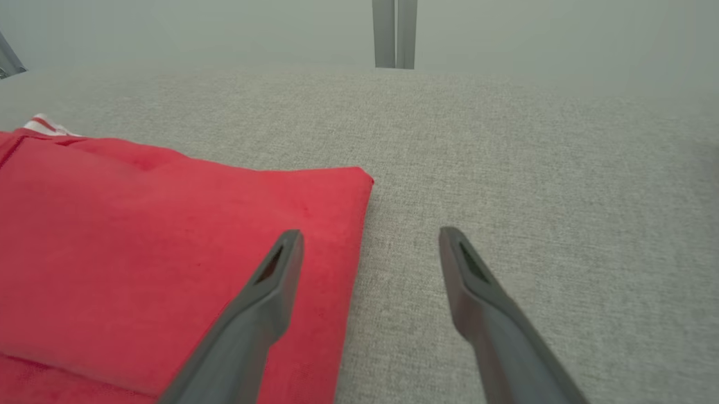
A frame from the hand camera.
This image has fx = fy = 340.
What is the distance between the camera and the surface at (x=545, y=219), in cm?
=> 17.7 centimetres
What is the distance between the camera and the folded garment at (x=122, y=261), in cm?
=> 12.9 centimetres
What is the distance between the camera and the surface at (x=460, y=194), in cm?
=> 19.3 centimetres
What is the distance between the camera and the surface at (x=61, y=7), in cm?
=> 75.1 centimetres
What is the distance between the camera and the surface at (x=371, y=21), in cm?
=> 61.5 centimetres
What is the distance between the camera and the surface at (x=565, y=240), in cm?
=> 16.6 centimetres
